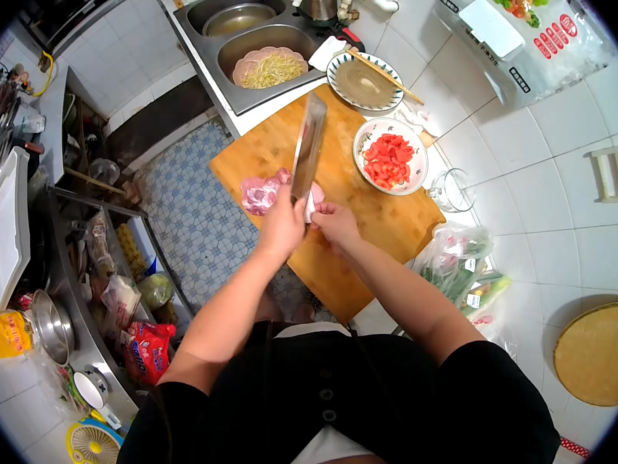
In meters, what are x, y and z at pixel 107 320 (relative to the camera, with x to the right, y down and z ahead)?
(-0.804, 0.356, 0.646)

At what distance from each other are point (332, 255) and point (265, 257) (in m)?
0.20

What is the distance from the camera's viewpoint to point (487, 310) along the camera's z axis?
17.58 inches

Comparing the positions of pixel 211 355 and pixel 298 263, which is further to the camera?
pixel 298 263

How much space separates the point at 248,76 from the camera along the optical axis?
674mm

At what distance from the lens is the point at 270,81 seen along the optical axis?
2.096 feet

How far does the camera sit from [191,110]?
3.958 ft

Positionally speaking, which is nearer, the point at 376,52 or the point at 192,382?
the point at 192,382

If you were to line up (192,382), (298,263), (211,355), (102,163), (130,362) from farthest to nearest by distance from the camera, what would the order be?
(102,163)
(130,362)
(298,263)
(211,355)
(192,382)

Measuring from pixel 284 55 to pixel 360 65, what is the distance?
0.30 metres

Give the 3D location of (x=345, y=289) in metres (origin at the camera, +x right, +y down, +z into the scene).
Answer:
(0.082, 0.127, 0.518)

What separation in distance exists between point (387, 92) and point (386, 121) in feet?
0.37

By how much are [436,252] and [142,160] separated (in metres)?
1.60

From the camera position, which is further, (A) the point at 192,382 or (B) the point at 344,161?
(B) the point at 344,161

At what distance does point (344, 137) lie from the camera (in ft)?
1.73

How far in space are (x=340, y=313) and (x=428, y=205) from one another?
335 millimetres

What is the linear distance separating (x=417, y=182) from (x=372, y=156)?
0.12 metres

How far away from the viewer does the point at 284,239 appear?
36.2cm

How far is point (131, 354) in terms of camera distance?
0.61 metres

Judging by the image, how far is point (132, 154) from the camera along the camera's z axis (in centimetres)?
114.6

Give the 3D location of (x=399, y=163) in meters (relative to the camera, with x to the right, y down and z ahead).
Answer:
(0.203, -0.153, 0.492)

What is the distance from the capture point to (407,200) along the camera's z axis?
0.53m

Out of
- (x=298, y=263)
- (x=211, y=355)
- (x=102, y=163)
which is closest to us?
(x=211, y=355)
